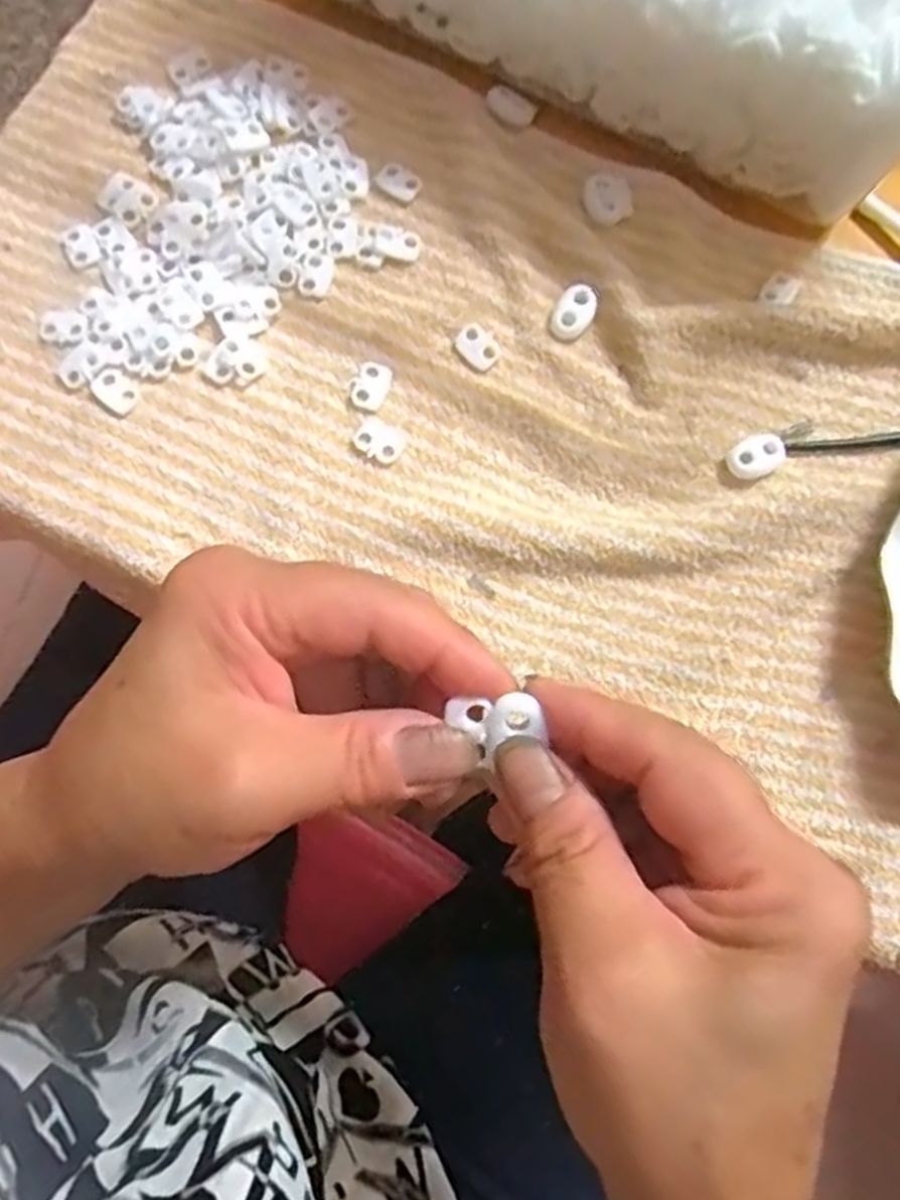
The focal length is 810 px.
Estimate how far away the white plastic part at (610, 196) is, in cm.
33.4
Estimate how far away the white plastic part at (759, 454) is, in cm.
31.1
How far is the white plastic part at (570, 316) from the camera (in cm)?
32.2
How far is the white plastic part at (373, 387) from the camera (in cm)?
31.7
